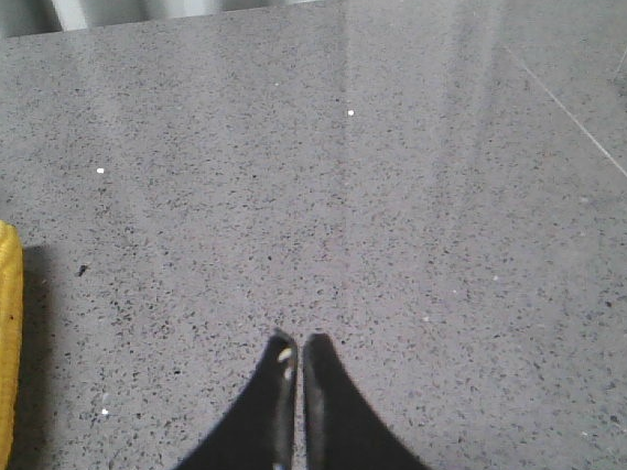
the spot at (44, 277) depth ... 31.9 centimetres
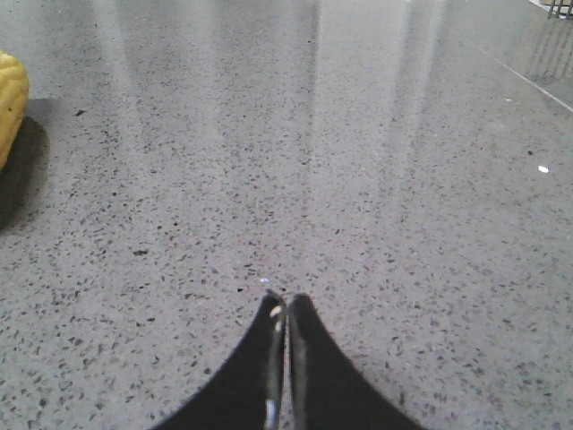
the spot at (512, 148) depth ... 28.3 centimetres
